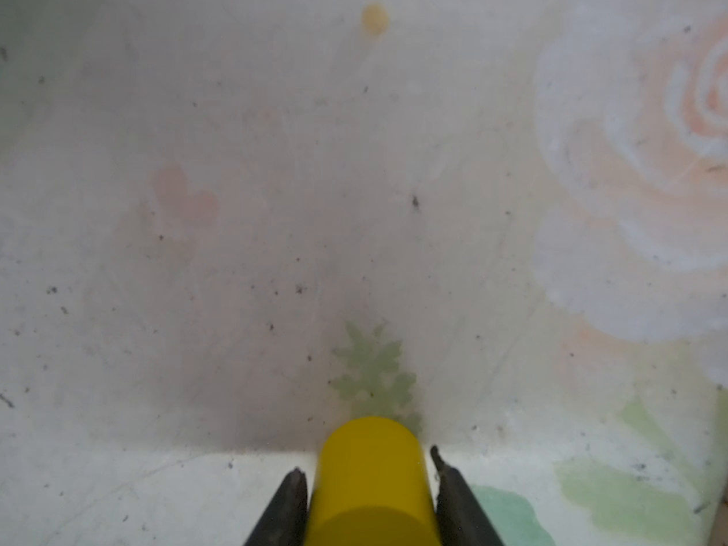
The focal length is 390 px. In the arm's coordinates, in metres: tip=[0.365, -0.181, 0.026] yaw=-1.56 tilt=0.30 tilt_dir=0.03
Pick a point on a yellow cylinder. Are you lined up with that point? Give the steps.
Yellow cylinder: at (372, 515)
Spot straight below the gripper: (370, 498)
Gap right in the image ≈ 0.001 m
Gap up in the image ≈ 0.009 m (measured in the arm's xy plane; from this camera angle, the point appears below the landing spot)
Image right, in the arm's axes = (cos(yaw), sin(yaw)) = (cos(-1.56), sin(-1.56)) = (0.011, -1.000)
Image up, in the arm's axes = (-sin(yaw), cos(yaw)) = (1.000, 0.011)
Move = gap right × image right + gap up × image up = 0.001 × (0.011, -1.000) + 0.009 × (1.000, 0.011) = (0.009, -0.001) m
Target = tip + move = (0.365, -0.181) + (0.009, -0.001) = (0.374, -0.182) m
Length of the move = √(0.009² + (-0.001)²) = 0.009 m
Lined up (within 0.02 m)? 0.009 < 0.02, so yes
